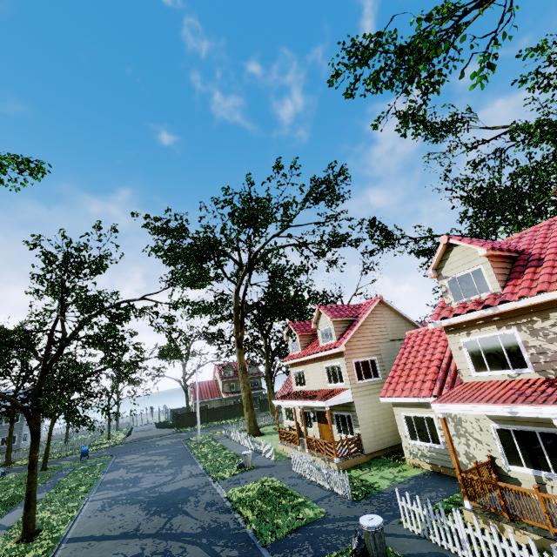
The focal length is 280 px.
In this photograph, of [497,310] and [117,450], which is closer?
[497,310]

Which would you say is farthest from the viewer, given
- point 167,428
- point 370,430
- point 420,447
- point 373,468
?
point 167,428

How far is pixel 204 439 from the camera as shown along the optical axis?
31.6m

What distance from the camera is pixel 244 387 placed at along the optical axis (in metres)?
29.5

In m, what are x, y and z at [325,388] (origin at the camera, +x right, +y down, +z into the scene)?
(3.23, 7.64, 19.33)

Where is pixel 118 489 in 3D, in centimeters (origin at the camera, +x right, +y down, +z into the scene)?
(-1032, 1364, 1800)

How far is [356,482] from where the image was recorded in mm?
13008

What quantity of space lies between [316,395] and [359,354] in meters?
3.85

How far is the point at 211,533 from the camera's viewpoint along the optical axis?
10859mm

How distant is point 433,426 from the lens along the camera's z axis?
42.4ft

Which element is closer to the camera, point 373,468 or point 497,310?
point 497,310

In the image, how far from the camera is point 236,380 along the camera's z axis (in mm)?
54406

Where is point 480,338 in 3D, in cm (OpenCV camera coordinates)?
(749, 224, 1030)

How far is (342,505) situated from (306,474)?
3.93m

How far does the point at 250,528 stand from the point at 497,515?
27.7ft

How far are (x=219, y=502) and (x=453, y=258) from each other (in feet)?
51.2

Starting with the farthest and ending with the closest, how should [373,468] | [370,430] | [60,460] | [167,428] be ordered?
1. [167,428]
2. [60,460]
3. [370,430]
4. [373,468]

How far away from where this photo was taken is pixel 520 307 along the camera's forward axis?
29.7 ft

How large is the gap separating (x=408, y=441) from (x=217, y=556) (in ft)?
32.6

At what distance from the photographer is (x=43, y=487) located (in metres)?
20.6

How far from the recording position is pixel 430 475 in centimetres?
1250

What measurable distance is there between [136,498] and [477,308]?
65.6 feet
